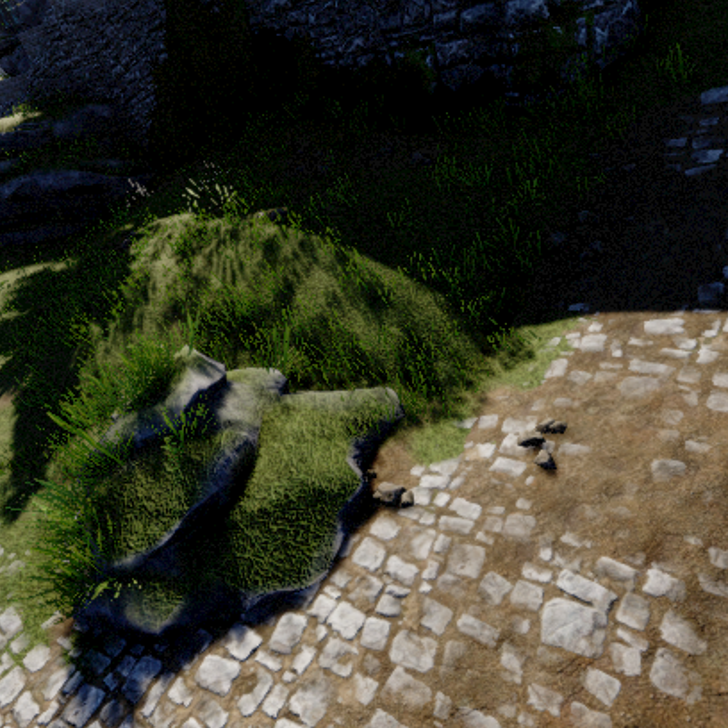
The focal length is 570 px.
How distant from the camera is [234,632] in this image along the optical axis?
228 inches

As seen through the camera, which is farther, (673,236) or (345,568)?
(673,236)

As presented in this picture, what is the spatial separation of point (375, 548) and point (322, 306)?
4.56 meters

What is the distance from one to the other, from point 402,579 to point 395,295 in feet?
15.4

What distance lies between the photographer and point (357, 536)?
20.5ft

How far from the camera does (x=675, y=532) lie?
205 inches

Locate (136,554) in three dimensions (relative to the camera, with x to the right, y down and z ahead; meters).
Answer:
(-2.40, 1.99, 6.05)

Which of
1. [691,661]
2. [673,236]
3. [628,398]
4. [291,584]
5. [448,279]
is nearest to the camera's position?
[691,661]

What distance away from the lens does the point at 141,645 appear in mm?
5934

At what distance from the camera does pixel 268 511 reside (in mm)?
6335

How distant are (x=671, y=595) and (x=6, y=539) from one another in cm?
789

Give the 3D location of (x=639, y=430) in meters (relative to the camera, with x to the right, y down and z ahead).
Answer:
(2.84, 0.68, 6.07)

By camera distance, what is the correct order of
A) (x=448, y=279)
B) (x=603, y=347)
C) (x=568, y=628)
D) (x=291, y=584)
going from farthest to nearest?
1. (x=448, y=279)
2. (x=603, y=347)
3. (x=291, y=584)
4. (x=568, y=628)

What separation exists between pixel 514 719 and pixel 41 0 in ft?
81.2

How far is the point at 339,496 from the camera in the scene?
6430 mm

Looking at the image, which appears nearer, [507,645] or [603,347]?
[507,645]

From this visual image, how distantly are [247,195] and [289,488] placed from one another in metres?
8.26

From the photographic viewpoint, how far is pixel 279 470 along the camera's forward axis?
6703mm

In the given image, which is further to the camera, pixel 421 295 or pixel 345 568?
pixel 421 295

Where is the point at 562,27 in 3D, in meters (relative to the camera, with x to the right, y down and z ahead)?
(3.71, -6.30, 10.47)

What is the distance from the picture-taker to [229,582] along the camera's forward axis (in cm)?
592

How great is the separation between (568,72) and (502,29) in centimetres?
175

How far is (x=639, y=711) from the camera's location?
4404mm
